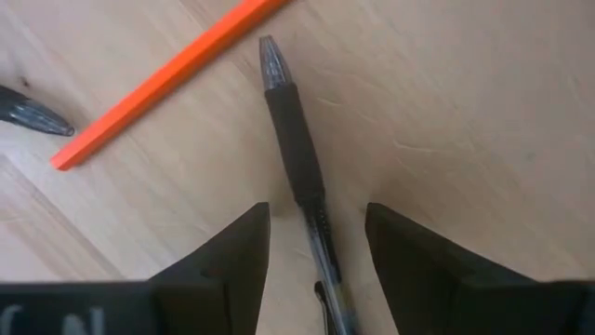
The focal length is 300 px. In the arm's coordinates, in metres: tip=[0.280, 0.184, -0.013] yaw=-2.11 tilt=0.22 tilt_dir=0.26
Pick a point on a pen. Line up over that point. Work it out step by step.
Pen: at (296, 154)
Spot straight below the gripper: (328, 218)
Error right in the picture: about -0.011 m
Error up in the picture: about 0.024 m
Picture right, in the arm's axes = (cos(yaw), sin(yaw)) = (cos(-2.11), sin(-2.11)) = (-0.513, -0.858)
Picture up, in the arm's axes = (-sin(yaw), cos(yaw)) = (0.858, -0.513)
Move = error right * picture right + error up * picture up = -0.011 * (-0.513, -0.858) + 0.024 * (0.858, -0.513) = (0.026, -0.003) m
Target = tip + move = (0.280, 0.184) + (0.026, -0.003) = (0.306, 0.181) m
Distance to move = sqrt(0.026^2 + (-0.003)^2) = 0.026 m
Lined up to begin with (within 0.02 m)? 0.026 >= 0.02, so no
